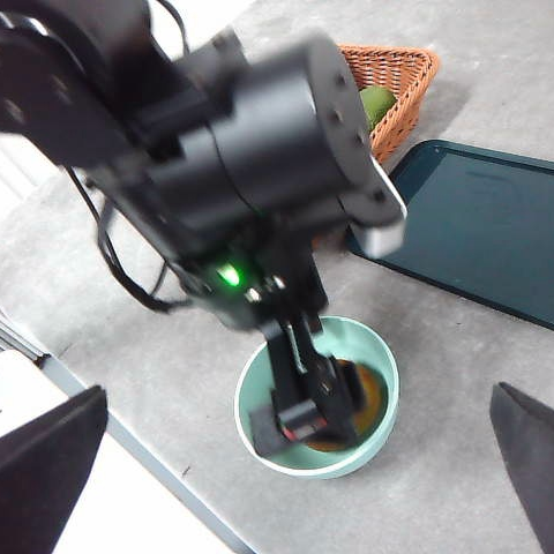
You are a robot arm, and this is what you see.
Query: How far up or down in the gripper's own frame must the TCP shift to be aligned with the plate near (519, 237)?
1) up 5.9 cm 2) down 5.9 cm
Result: 2
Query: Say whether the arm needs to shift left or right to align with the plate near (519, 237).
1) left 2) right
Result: 2
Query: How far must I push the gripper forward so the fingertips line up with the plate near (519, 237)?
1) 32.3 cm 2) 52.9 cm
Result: 1
